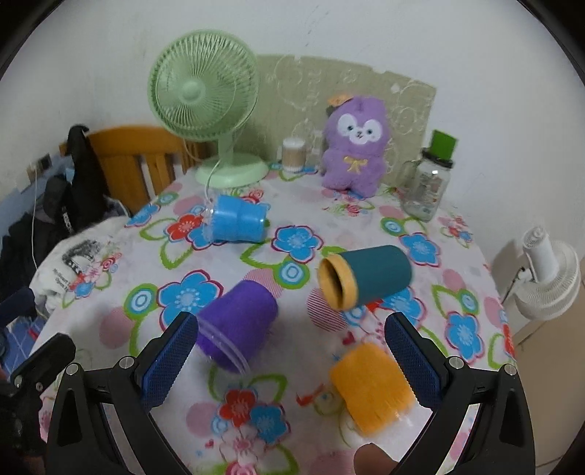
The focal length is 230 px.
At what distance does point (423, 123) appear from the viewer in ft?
1.295

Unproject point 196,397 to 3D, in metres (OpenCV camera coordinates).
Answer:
(-0.091, 0.141, 0.169)

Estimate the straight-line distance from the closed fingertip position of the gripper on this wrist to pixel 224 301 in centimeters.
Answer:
8.1

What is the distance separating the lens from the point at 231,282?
27.4 cm

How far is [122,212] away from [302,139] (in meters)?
0.766

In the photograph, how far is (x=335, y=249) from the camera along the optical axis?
12.96 inches

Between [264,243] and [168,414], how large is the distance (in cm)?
26.0

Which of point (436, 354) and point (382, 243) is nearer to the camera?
point (436, 354)

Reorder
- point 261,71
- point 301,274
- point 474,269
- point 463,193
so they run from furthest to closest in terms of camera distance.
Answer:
point 463,193, point 261,71, point 474,269, point 301,274

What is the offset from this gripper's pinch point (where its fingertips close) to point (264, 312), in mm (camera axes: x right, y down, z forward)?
(-25, 19, 66)

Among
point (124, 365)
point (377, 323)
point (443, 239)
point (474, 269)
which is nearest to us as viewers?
point (124, 365)

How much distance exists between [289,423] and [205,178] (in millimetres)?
466

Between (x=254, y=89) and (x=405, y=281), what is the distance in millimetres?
365

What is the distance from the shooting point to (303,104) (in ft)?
1.458

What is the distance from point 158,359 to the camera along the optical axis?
2.70 inches

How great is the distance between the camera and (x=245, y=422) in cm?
15.8

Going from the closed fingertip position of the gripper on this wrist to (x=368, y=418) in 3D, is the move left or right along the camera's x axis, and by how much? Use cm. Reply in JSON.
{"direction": "right", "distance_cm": 5.8}

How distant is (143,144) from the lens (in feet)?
1.779

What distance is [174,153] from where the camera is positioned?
0.581 m

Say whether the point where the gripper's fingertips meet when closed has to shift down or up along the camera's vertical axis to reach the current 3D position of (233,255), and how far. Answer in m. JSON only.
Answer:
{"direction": "up", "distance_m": 0.029}

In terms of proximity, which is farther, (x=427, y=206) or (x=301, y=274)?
(x=427, y=206)

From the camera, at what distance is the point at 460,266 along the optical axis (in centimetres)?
32.0

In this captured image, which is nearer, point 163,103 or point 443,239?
point 163,103

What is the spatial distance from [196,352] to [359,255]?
205 millimetres

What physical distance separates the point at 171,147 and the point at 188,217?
340mm

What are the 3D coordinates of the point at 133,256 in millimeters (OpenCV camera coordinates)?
(-246, 10, 290)

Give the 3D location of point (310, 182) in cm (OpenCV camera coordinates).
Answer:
(4.5, -15.1, 48.4)
